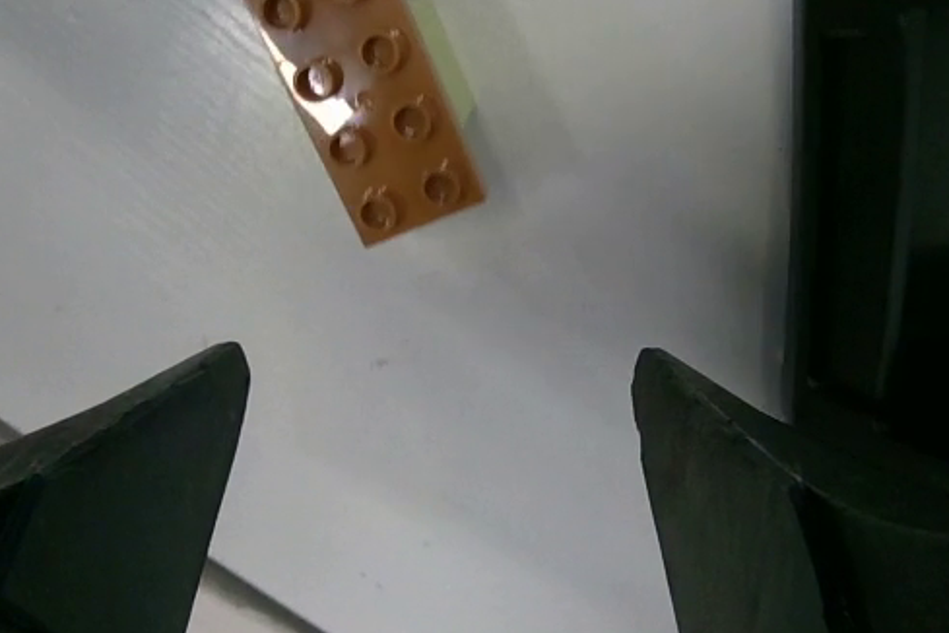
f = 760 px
**Sideways distance, fingertips to the black tray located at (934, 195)? Use a full sentence.**
The TCP must translate sideways to align with the black tray, by 0.131 m right.

**Could you work out how far sideways the hand needs to shift to line up with the orange-brown brick? Use a full sentence.**
Centering the tool tip on the orange-brown brick calls for a sideways translation of 0.015 m left.

**How far should I advance the hand so its fingertips are level with the black tray? Use a full sentence.**
For the fingertips to be even with the black tray, the arm must advance 0.064 m.

